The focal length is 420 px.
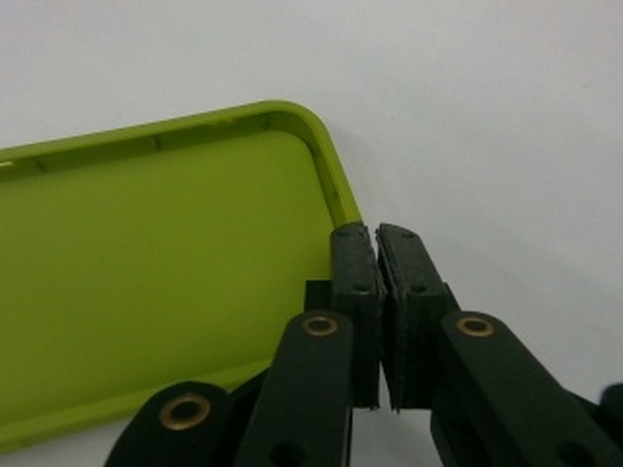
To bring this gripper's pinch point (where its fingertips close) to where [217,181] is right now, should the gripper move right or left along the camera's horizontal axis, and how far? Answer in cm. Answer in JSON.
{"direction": "left", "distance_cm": 4.1}

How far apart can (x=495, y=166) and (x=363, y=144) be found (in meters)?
0.05

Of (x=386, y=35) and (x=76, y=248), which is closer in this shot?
(x=76, y=248)

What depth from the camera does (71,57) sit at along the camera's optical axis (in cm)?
15.9

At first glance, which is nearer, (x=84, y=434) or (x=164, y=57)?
(x=84, y=434)

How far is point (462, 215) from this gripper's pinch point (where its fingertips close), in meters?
0.04

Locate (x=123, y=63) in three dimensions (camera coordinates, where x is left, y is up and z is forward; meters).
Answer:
(0.069, 0.062, 0.158)

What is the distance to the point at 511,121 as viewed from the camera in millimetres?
148

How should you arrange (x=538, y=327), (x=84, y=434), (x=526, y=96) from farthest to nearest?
(x=526, y=96) > (x=538, y=327) > (x=84, y=434)

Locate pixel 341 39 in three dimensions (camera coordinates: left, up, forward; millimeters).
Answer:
(-12, 76, 164)

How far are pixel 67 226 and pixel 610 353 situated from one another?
0.15 m

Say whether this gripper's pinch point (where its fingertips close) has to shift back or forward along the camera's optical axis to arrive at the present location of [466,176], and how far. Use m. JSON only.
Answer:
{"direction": "forward", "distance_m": 0.027}

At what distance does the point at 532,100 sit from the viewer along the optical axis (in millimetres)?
152

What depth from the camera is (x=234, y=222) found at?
11.3 cm

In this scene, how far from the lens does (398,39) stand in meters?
0.16

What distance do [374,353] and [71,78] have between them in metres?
0.15

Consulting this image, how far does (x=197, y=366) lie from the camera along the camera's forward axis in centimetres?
10.1

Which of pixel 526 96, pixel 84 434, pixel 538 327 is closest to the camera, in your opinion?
pixel 84 434

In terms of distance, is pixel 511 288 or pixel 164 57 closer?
pixel 511 288

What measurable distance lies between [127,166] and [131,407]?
6.2cm

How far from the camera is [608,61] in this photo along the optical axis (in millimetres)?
161

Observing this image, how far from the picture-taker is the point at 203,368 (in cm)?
10.1

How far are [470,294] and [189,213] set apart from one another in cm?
8.2

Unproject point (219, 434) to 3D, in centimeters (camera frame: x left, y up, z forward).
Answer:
(1.0, -2.1, 4.5)

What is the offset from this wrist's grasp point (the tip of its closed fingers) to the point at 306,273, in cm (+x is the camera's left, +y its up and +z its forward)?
(1.6, -0.4, -0.3)

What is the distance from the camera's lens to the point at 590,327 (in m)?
0.12

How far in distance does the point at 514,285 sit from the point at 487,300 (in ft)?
0.03
